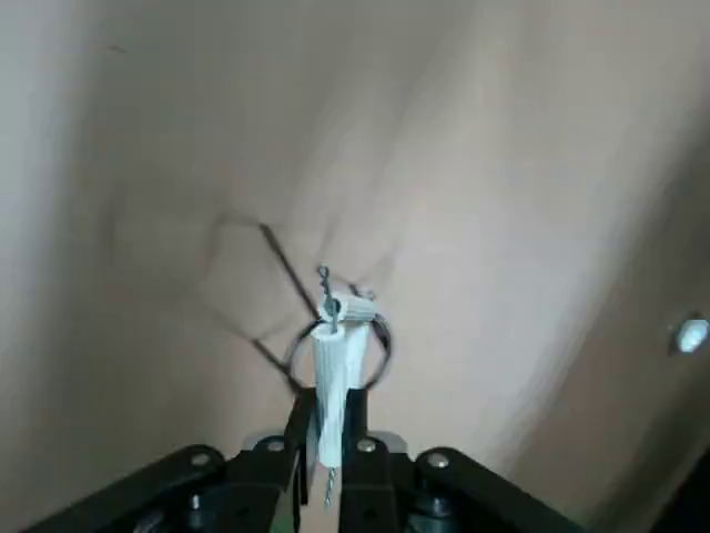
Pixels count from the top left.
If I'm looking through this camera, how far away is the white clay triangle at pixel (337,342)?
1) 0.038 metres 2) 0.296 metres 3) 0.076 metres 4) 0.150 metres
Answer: 4
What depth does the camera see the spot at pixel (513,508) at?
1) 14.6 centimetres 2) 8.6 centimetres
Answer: 2
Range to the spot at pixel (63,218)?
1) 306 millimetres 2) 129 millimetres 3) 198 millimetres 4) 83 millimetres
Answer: 1
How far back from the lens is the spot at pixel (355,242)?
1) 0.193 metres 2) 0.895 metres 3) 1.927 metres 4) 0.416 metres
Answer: 4
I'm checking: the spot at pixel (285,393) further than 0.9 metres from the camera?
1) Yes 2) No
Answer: 2
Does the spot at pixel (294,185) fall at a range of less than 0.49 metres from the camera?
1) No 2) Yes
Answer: 2
